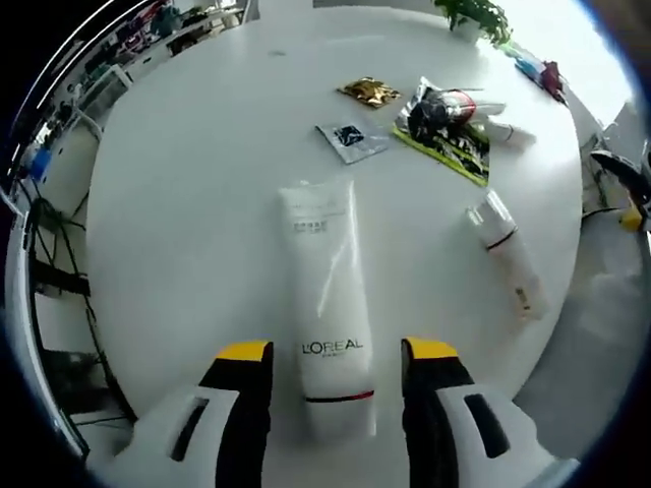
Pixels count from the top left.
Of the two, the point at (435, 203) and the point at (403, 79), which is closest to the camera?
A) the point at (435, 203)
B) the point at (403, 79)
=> A)
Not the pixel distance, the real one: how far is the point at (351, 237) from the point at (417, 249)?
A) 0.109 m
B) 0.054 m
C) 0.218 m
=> B)
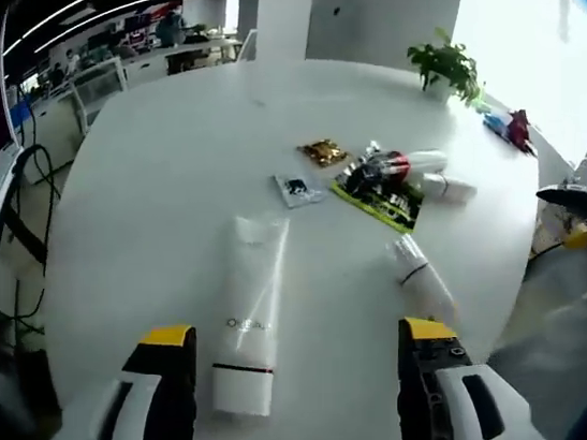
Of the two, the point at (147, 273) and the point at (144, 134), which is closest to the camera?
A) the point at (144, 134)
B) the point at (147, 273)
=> B)
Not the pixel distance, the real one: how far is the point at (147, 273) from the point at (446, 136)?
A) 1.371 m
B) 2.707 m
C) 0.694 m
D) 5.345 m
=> C)
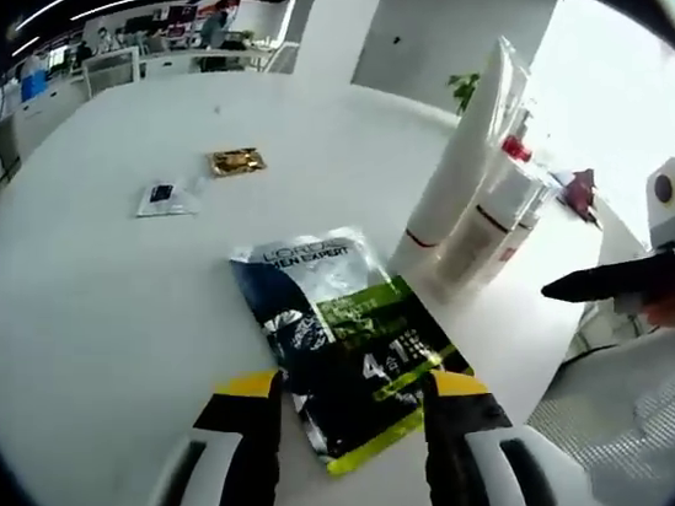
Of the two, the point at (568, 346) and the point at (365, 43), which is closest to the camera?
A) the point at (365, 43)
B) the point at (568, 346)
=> B)
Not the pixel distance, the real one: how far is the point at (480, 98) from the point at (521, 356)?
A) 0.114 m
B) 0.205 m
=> B)
